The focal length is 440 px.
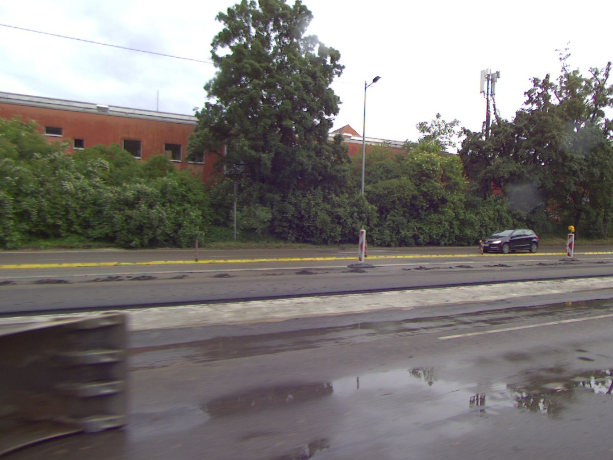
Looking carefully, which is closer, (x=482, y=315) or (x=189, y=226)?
(x=482, y=315)

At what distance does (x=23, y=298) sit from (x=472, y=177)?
1249 inches

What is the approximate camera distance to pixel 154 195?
22147 millimetres

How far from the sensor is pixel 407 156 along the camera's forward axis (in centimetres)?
3006

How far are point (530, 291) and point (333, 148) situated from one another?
18.6 m

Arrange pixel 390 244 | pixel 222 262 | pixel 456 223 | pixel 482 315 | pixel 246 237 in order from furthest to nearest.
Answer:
pixel 456 223, pixel 390 244, pixel 246 237, pixel 222 262, pixel 482 315

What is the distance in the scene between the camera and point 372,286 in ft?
33.5

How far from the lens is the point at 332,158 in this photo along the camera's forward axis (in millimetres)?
27893

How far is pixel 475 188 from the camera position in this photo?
107ft

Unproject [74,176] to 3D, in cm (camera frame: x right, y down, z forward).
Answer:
(-1119, -251, 2265)

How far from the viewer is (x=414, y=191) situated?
28.4m

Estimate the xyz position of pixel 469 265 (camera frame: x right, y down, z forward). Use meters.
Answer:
(5.76, 1.21, 15.08)

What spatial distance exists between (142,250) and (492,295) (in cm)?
1520

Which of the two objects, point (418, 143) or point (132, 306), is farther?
point (418, 143)

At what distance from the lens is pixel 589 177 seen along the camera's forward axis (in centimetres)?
3646

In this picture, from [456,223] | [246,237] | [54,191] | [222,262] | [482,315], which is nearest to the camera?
[482,315]

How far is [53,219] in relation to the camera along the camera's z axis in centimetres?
2166

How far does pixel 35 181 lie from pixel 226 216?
9.16 m

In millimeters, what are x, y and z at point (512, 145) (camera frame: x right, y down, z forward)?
(16971, -6678, 34826)

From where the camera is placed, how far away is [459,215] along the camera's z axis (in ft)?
100

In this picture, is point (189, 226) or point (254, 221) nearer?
point (189, 226)

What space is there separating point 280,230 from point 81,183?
33.7ft

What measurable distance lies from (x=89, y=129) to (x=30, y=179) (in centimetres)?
850
